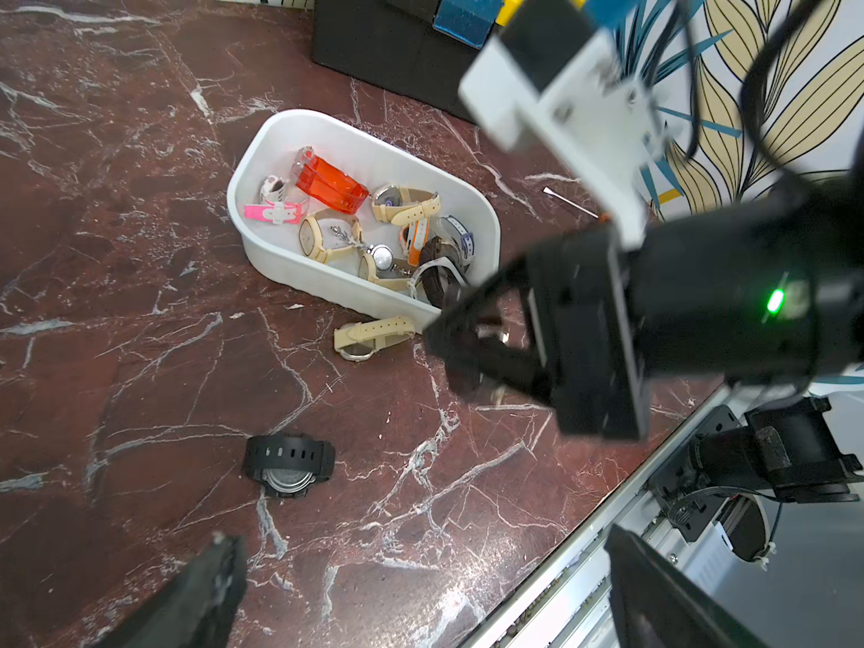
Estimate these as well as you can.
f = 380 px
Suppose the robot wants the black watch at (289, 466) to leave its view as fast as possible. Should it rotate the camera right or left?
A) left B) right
B
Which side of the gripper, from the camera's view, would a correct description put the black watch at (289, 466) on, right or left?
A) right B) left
B
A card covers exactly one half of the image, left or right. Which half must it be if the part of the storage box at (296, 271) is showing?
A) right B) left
A
